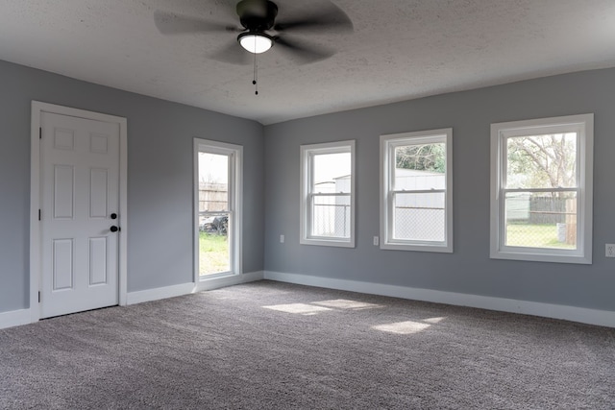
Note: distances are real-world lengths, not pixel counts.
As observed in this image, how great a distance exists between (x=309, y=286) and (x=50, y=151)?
3.63 meters

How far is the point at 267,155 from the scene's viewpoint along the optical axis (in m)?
6.64

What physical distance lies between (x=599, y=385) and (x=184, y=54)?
13.3 feet

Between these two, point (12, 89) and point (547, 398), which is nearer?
point (547, 398)

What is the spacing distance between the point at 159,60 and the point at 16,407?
2962mm

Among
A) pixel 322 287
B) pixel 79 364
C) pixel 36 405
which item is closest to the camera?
pixel 36 405

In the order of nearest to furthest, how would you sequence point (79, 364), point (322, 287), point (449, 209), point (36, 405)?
point (36, 405), point (79, 364), point (449, 209), point (322, 287)

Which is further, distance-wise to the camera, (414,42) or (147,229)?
(147,229)

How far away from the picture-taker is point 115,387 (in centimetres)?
262

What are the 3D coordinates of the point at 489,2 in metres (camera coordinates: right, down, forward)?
(1.23, -1.37, 2.79)

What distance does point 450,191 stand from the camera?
4.89 meters

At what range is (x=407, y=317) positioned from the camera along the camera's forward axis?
4301 mm

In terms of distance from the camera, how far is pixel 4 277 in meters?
3.87

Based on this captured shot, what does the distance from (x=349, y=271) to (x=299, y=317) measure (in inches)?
61.9

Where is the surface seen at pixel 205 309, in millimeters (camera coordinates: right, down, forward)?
(-1147, 1174, 4629)

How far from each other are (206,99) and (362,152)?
2165mm

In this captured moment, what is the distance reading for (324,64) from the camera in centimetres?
400

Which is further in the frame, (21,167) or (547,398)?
(21,167)

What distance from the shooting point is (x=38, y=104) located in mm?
4086

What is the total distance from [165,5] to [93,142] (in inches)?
90.6

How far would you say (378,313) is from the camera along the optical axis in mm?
4461

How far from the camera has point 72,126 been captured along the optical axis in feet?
14.3

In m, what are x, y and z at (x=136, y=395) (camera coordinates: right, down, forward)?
(-1.04, 1.16, 2.52)
